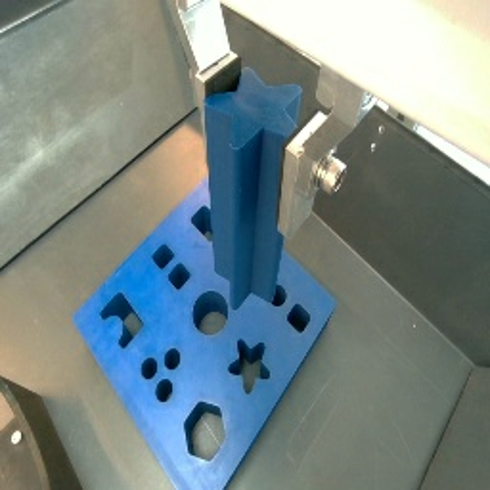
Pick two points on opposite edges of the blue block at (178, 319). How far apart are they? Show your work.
Actual size ~ 22.9 cm
Edge pixels: (120, 265), (272, 408)
Apparent size = sqrt((272 - 120)**2 + (408 - 265)**2) = 209 px
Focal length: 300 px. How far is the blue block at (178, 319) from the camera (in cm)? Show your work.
Distance from the camera = focal length * actual size / apparent size = 300 * 22.9 / 209 = 32.9 cm
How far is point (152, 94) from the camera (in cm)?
52.8
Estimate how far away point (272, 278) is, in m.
0.172
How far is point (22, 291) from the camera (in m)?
0.429
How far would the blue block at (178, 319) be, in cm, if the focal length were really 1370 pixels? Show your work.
Distance from the camera = focal length * actual size / apparent size = 1370 * 22.9 / 209 = 150.1 cm
